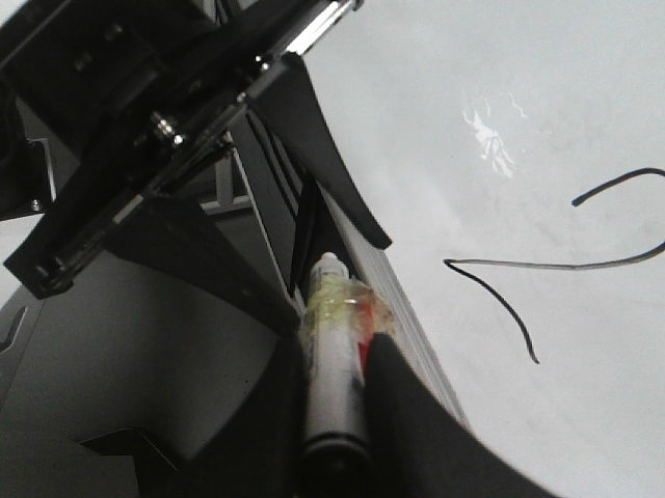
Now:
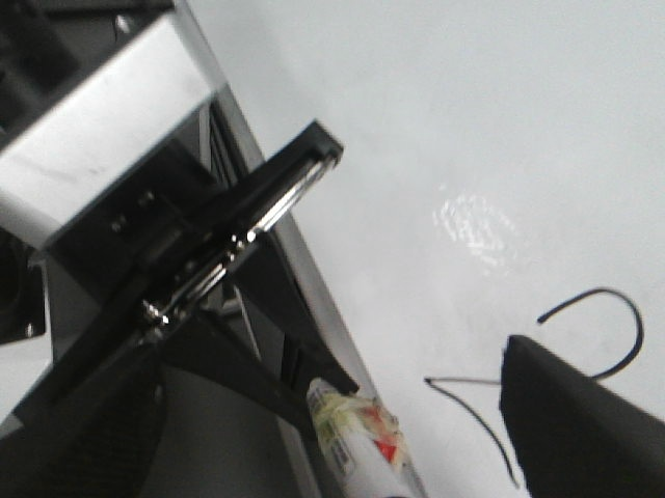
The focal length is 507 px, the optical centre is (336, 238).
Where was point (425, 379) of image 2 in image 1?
[445, 261]
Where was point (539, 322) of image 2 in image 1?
[574, 204]
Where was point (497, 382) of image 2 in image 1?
[522, 264]
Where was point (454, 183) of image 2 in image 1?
[492, 55]
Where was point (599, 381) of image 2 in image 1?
[634, 263]
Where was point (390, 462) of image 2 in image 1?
moved
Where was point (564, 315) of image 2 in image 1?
[602, 197]
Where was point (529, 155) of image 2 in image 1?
[581, 22]
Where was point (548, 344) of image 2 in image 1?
[582, 227]
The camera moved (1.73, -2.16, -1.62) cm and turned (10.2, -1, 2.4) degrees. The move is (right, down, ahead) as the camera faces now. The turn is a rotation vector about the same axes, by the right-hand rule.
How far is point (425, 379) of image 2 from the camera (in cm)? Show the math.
In image 1: (445, 261)
Lens distortion: small
Without the rotation = (445, 261) rotated by (-10.2, 1, -2.4) degrees = (460, 348)
Parallax in x = 460 - 425 = 35 px
Pixels from centre = 460 - 336 = 124 px
Depth = (focal length × move right - pixels from centre × move ahead) / parallax = (507 × 1.73 - 124 × (-1.62)) / 35 = (877.11 - (-200.88)) / 35 = 1077.99 / 35 = 30.8 cm
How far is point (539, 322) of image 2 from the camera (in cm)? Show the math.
In image 1: (574, 204)
Lens distortion: small
Without the rotation = (574, 204) rotated by (-10.2, 1, -2.4) degrees = (586, 284)
Parallax in x = 586 - 539 = 47 px
Pixels from centre = 586 - 336 = 250 px
Depth = (focal length × move right - pixels from centre × move ahead) / parallax = (507 × 1.73 - 250 × (-1.62)) / 47 = (877.11 - (-405)) / 47 = 1282.11 / 47 = 27.3 cm
